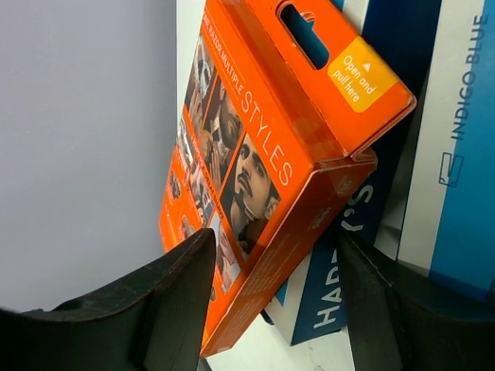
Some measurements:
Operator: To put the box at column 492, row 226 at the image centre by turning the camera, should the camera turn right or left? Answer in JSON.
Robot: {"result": "right"}
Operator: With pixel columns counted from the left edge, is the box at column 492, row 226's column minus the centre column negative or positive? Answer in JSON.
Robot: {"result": "positive"}
